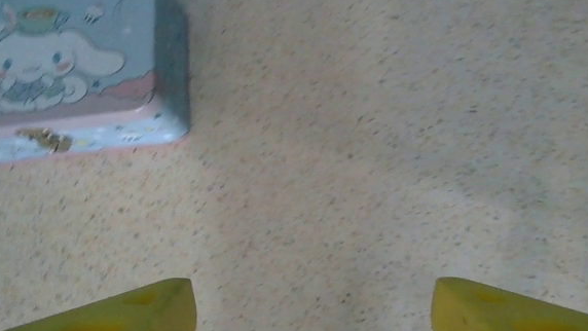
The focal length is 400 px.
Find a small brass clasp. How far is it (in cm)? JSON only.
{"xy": [42, 140], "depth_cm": 27.4}
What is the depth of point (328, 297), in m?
0.28
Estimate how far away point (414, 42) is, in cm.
33.4
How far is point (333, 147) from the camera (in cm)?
31.2
